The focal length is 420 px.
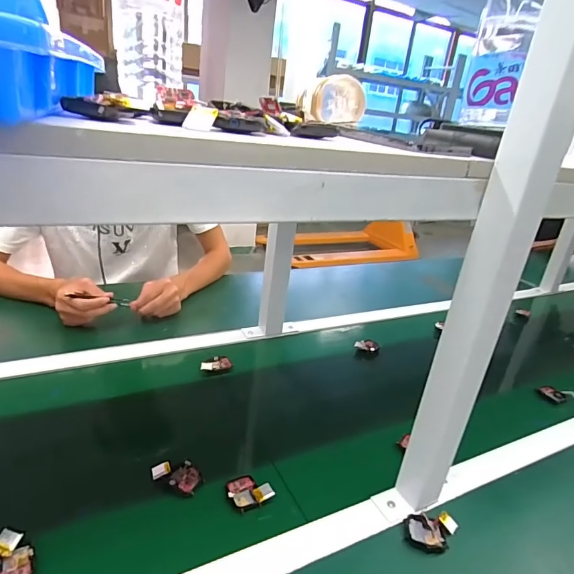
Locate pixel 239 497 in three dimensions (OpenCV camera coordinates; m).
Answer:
(-0.057, 0.251, 0.505)

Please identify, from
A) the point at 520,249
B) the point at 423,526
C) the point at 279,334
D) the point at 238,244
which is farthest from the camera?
the point at 238,244

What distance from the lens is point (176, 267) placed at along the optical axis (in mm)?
1162

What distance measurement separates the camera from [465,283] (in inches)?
16.80

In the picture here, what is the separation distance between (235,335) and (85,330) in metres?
0.30

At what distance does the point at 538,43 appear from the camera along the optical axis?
347 mm

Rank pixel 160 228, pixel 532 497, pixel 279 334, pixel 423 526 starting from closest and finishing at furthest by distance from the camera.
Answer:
pixel 423 526, pixel 532 497, pixel 279 334, pixel 160 228

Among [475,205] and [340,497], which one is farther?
[340,497]

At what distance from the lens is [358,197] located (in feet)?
1.11

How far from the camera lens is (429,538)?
475 mm

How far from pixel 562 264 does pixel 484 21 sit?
94.1 centimetres

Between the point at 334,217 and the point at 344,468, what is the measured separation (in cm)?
51.6

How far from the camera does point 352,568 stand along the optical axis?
0.44 m

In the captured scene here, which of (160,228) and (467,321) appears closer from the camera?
(467,321)

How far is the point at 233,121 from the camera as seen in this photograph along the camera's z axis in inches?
12.07

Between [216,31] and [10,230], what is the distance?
198.7 centimetres

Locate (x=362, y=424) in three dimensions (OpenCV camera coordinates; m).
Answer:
(0.126, 0.231, 0.710)

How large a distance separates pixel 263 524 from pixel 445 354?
286 mm

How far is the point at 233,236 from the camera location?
9.034ft

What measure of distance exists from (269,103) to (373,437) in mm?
539

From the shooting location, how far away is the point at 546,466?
58.8 centimetres

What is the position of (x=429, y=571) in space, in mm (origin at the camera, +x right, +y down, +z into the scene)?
(150, 300, 446)

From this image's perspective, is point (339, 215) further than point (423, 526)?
No
